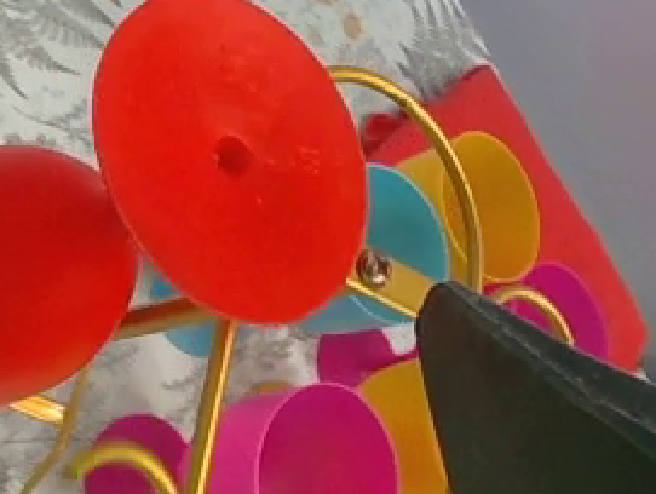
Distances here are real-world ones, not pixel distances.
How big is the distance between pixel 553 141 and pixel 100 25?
49.5 cm

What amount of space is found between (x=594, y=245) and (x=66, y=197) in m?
0.67

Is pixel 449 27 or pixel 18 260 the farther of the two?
pixel 449 27

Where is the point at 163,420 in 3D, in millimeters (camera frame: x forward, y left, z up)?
(564, 99, -103)

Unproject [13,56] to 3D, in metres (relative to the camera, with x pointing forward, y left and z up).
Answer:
(0.546, 0.191, 0.116)

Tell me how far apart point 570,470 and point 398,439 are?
1.323 feet

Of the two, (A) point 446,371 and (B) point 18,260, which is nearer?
(A) point 446,371

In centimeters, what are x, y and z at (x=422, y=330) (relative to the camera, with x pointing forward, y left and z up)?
(15.3, -1.4, -1.3)

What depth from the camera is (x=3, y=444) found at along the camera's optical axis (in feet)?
1.63

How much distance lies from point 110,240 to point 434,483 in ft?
0.93

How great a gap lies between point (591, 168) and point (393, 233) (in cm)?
45.2

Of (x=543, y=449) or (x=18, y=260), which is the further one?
(x=18, y=260)

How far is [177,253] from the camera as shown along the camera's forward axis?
0.18 m

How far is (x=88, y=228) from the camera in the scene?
0.24 metres

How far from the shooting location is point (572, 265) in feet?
2.70

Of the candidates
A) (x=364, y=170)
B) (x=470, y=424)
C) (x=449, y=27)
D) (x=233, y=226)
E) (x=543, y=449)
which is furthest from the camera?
(x=449, y=27)

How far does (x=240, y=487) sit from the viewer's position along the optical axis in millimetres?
409

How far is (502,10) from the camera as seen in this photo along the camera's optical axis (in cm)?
90.5

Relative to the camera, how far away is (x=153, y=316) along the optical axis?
29.5 centimetres

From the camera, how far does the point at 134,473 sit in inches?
21.06

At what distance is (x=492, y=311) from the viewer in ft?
0.43

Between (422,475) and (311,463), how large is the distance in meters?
0.06

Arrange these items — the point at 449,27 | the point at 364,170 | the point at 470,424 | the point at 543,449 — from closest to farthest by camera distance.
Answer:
the point at 543,449 < the point at 470,424 < the point at 364,170 < the point at 449,27
